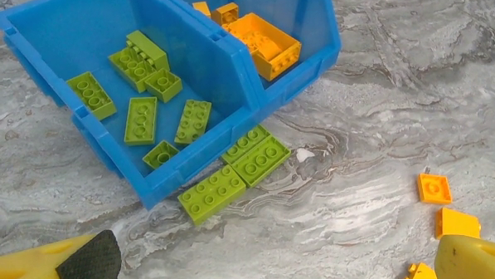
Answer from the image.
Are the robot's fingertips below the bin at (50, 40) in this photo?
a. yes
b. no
a.
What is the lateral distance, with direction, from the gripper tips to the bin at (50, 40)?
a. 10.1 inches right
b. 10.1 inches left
b.
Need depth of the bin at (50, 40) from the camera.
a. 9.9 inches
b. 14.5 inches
b.
